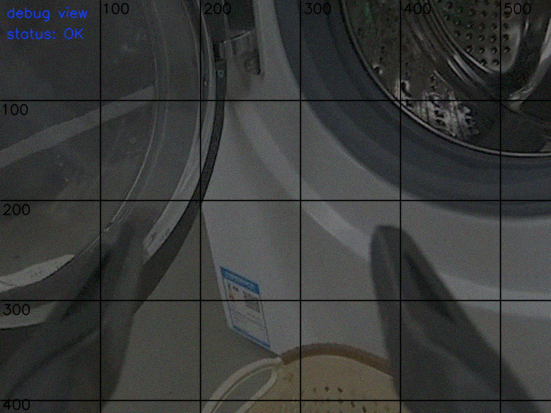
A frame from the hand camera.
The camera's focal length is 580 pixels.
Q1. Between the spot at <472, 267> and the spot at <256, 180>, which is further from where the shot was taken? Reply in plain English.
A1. I think the spot at <256, 180>.

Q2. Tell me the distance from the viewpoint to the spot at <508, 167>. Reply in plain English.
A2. Close to 44.6 cm.

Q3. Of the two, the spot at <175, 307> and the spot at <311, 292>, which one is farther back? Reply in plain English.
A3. Probably the spot at <175, 307>.

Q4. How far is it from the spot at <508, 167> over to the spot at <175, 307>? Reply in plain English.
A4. It comes to 61.0 cm.

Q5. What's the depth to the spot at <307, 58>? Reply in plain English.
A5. About 51.3 cm from the camera.

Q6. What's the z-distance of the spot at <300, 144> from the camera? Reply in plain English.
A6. That's 56.9 cm.

